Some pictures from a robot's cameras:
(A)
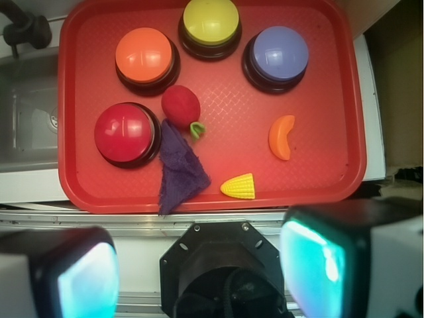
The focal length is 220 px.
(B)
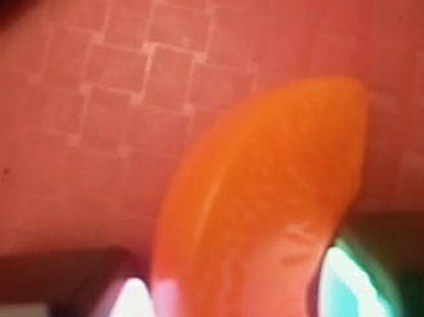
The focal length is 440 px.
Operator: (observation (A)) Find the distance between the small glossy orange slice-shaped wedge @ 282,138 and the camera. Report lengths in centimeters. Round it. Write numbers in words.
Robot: Twenty-eight centimetres
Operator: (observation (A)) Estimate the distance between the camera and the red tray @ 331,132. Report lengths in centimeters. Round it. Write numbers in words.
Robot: Thirty centimetres
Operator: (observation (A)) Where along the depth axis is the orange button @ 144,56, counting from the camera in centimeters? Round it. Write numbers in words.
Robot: Twenty-six centimetres
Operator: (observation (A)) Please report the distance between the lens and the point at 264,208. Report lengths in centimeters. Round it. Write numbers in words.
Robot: Twenty-nine centimetres
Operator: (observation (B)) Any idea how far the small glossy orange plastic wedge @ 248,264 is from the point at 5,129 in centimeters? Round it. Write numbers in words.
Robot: Four centimetres
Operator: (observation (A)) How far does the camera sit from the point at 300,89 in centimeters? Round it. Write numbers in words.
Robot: Thirty centimetres
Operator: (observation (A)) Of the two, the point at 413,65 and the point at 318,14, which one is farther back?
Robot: The point at 318,14
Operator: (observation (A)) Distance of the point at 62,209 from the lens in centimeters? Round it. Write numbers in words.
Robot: Twenty-nine centimetres
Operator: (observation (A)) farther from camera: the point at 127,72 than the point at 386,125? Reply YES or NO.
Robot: NO
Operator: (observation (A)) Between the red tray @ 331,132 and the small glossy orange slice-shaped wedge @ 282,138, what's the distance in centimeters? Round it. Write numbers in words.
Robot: Eight centimetres
